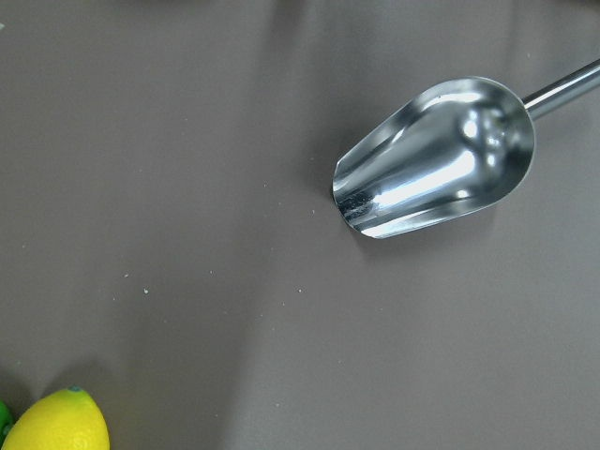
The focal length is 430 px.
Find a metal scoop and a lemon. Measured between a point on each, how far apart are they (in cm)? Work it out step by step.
Metal scoop: pixel (448, 155), depth ~ 33.2 cm
Lemon: pixel (66, 421), depth ~ 28.4 cm
Offset in the image plane ~ 32.4 cm
Depth offset = 33.2 - 28.4 = 4.8 cm
Total distance = sqrt(offset in the image plane**2 + depth offset**2) = sqrt(32.4**2 + 4.8**2) = 32.8 cm
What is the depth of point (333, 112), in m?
0.352
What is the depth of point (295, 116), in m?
0.351
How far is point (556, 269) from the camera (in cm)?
34.5
